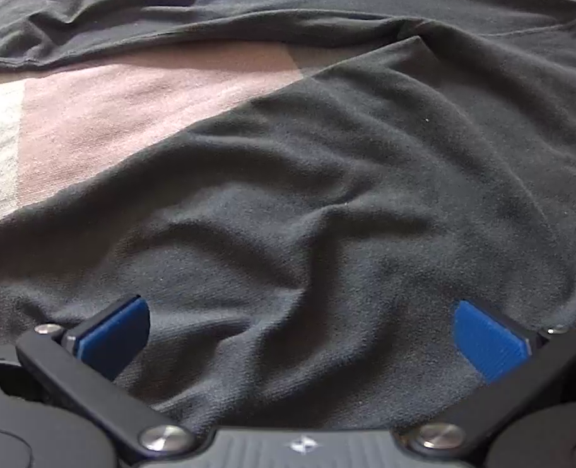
I'm wondering how far the spot at [452, 93] is from the spot at [398, 291]. Answer in centimeters.
~13.1 centimeters
I'm wondering how far the spot at [341, 238] is from the spot at [315, 152]. Answer in centimeters.
~4.8 centimeters
I'm wondering how far the spot at [109, 23] is from the spot at [126, 424]. Answer in centimeters.
~30.6 centimeters
hey which is further back, the spot at [341, 238] or the spot at [126, 424]
the spot at [341, 238]
Give me the depth of the spot at [315, 152]. Answer in centimeters.
~22.8 centimeters
Estimate how far from the lens the spot at [404, 367] is. Answer in centimeters.
~18.2 centimeters
Can you tell if the spot at [398, 291] is more than 10 centimeters away from the camera? Answer yes or no.
yes
